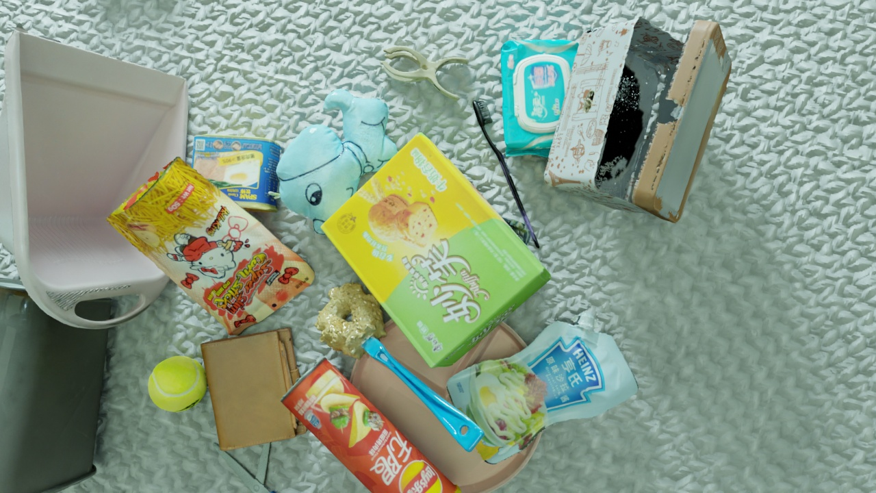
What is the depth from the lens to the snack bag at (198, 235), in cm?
70.8
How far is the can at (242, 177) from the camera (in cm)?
74.2
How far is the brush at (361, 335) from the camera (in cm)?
68.0
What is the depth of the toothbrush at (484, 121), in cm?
73.2
